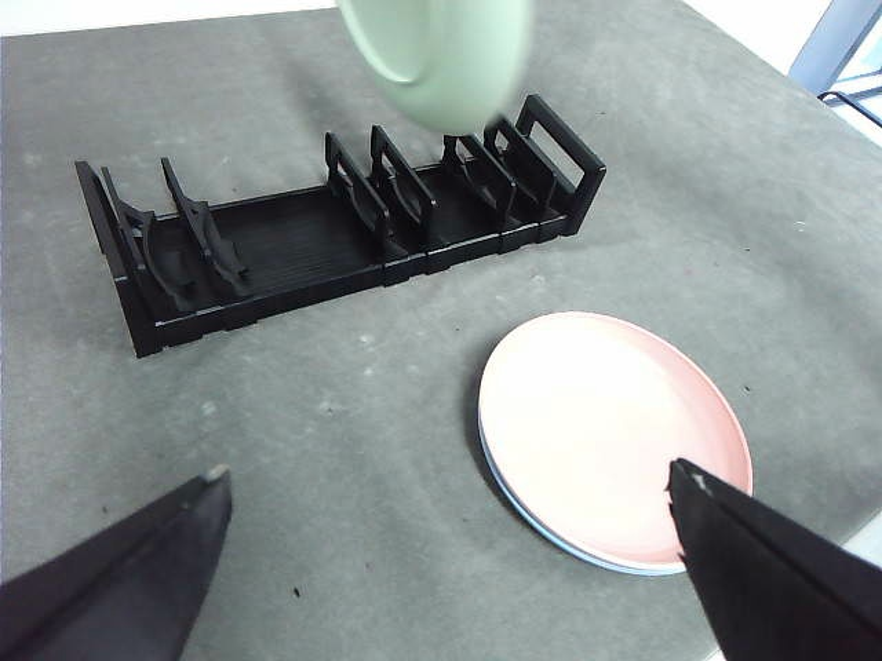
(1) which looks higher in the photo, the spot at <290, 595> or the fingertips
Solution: The fingertips.
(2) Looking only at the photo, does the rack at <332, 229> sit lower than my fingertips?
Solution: No.
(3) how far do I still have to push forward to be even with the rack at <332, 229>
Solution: About 0.433 m.
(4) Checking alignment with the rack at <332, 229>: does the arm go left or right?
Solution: Left.
